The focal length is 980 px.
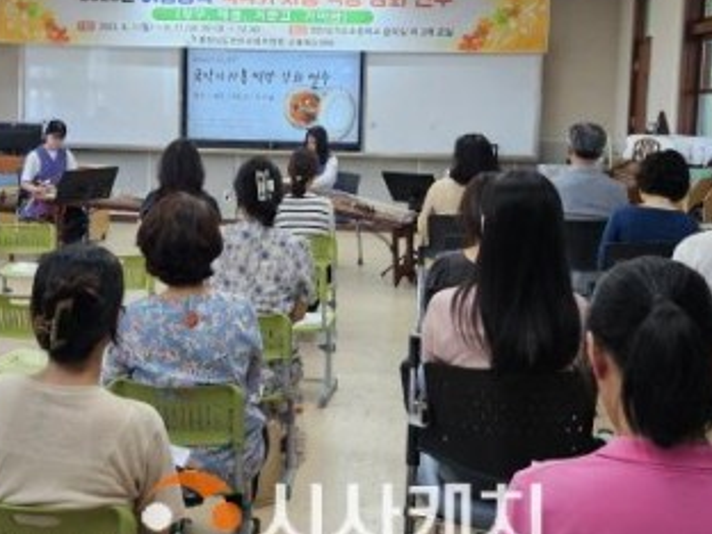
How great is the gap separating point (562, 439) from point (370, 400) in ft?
8.79

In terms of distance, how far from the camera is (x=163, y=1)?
10.7m

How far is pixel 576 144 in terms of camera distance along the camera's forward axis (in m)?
5.30

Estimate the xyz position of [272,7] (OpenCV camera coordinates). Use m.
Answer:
(-0.92, -2.86, 10.67)

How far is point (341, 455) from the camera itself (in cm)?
420

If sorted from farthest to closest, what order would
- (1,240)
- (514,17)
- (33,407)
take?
1. (514,17)
2. (1,240)
3. (33,407)

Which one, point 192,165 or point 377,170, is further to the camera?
point 377,170

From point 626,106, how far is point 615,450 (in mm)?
9914

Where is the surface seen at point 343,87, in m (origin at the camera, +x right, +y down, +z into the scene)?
(-0.15, -2.02, 11.01)

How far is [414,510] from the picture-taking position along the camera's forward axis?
2542mm

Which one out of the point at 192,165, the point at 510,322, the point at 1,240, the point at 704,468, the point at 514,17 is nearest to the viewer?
the point at 704,468

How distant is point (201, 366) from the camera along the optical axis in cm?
266

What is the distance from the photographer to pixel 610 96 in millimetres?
11208

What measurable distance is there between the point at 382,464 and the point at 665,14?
6.56m

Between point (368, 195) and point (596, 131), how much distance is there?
6120mm

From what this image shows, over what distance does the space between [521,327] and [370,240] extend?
815cm

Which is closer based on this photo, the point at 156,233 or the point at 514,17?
the point at 156,233

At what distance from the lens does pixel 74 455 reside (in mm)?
1854

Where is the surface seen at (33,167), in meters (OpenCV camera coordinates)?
(-2.75, -0.84, 8.13)

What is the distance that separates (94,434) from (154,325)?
798 millimetres

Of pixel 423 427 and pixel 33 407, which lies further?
pixel 423 427

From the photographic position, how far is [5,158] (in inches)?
354

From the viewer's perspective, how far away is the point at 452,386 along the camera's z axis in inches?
92.4
